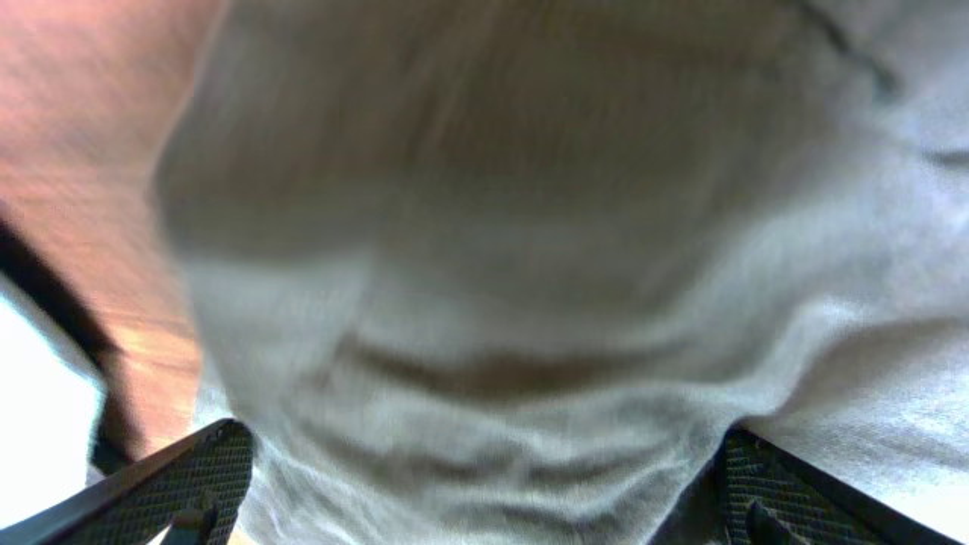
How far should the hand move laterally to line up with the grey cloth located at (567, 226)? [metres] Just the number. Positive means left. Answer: -0.012
